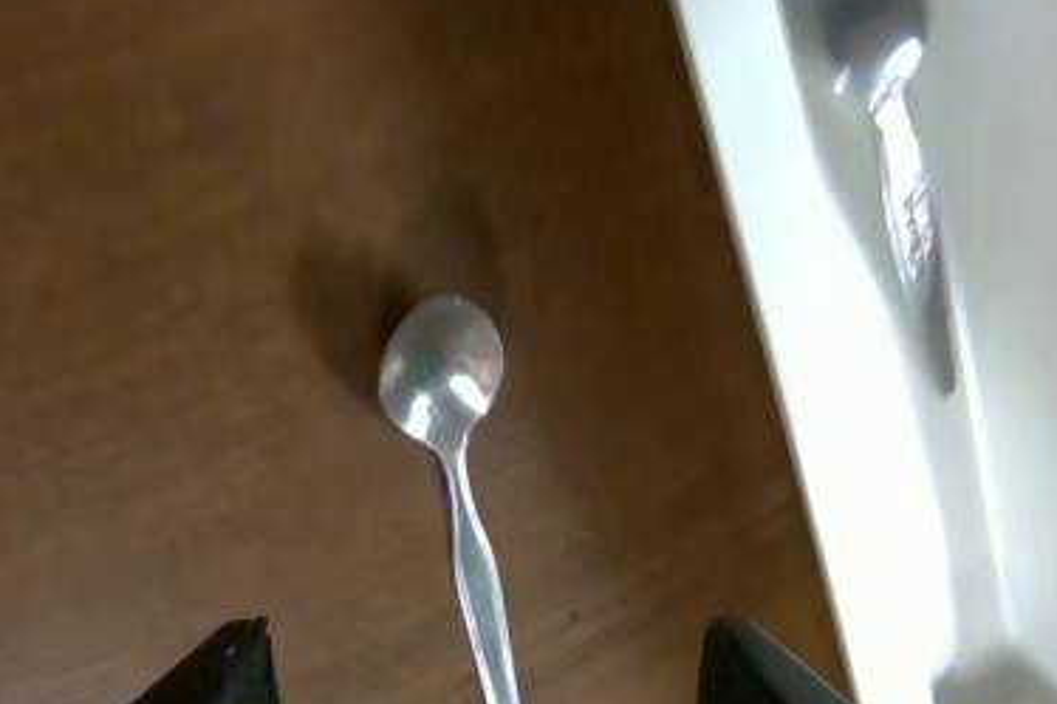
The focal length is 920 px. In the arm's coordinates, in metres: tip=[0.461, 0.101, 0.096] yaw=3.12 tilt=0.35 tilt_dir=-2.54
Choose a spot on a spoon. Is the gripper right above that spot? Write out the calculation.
Spoon: pixel (445, 352)
Where the gripper would land: (347, 376)
Gap right in the picture ≈ 0.020 m
Gap up in the picture ≈ 0.005 m
Picture right, in the arm's axes = (cos(yaw), sin(yaw)) = (cos(3.12), sin(3.12)) = (-1.000, 0.022)
Picture up, in the arm's axes = (-sin(yaw), cos(yaw)) = (-0.022, -1.000)
Move = gap right × picture right + gap up × picture up = 0.020 × (-1.000, 0.022) + 0.005 × (-0.022, -1.000) = (-0.020, -0.005) m
Target = tip + move = (0.461, 0.101) + (-0.020, -0.005) = (0.441, 0.096) m
Length of the move = √((-0.020)² + (-0.005)²) = 0.021 m
Lined up (within 0.02 m)? 0.021 ≥ 0.02, so no
